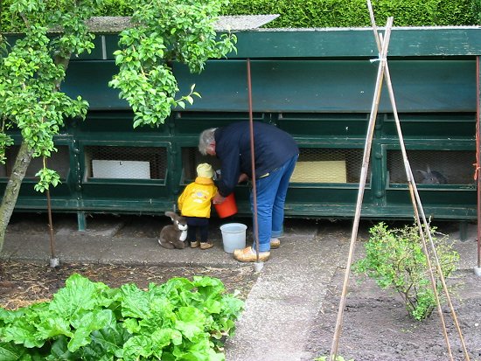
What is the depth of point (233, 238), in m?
8.52
